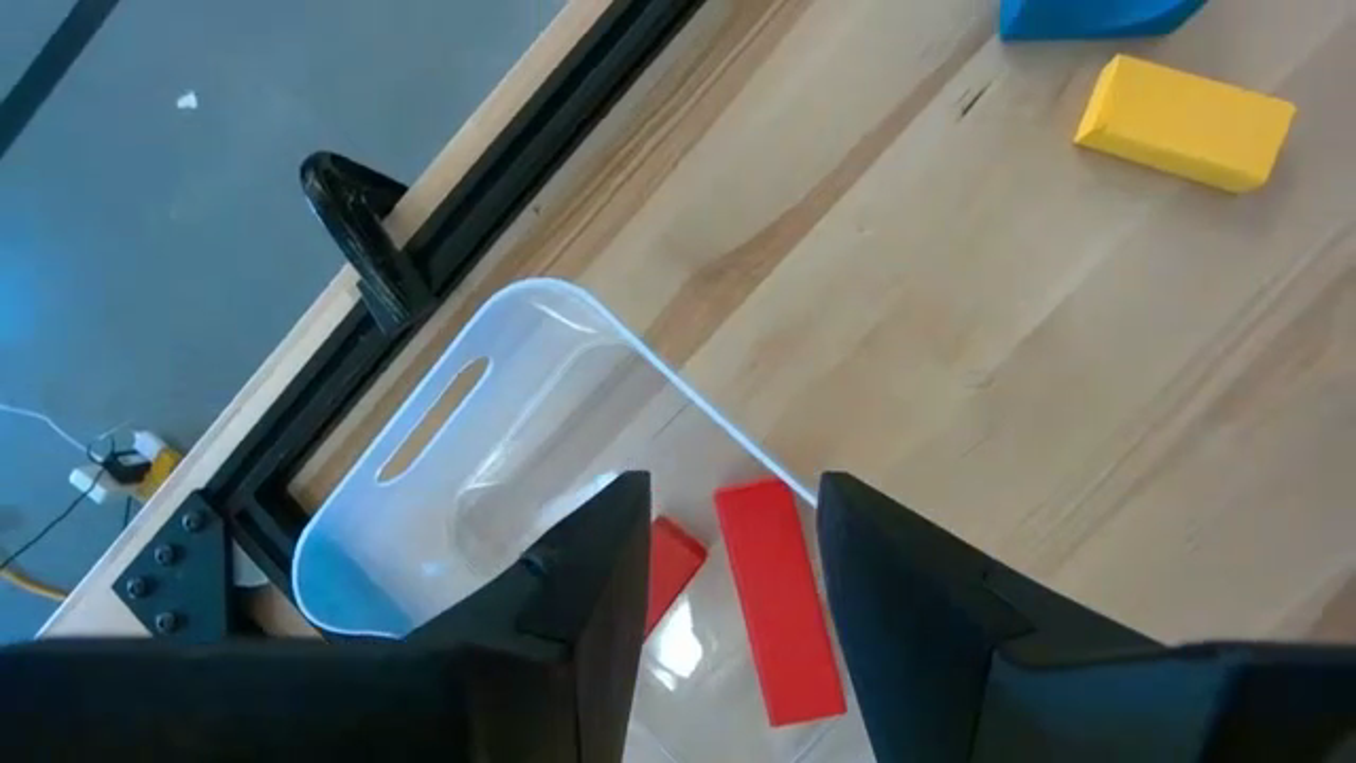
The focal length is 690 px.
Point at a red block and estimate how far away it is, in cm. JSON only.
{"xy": [755, 507], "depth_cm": 25.9}
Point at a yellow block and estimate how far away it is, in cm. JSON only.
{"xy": [1170, 119], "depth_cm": 23.9}
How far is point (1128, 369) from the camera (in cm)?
25.5
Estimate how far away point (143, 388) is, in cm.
134.2
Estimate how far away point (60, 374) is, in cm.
137.3
